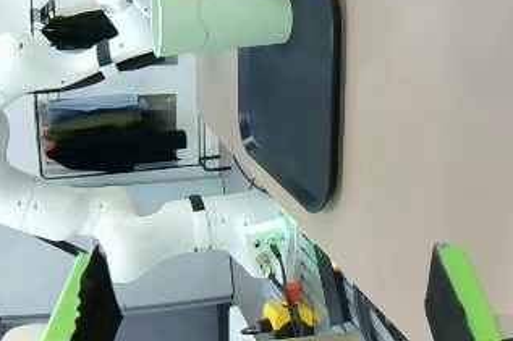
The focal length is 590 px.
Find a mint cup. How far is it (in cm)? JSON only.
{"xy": [196, 18], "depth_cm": 64.0}
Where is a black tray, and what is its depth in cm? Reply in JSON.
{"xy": [290, 83], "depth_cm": 70.1}
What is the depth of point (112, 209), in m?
1.08
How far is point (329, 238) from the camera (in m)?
0.62
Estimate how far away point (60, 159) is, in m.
4.30
